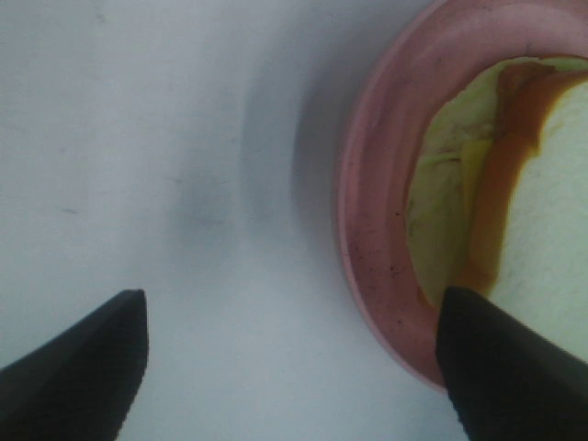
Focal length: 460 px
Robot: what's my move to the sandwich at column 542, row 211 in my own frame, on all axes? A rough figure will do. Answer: 10 cm right; 0 cm up; 7 cm forward
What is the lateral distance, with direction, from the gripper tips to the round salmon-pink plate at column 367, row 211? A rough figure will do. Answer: 4 cm right
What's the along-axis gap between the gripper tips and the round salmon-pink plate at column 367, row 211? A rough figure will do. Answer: 10 cm
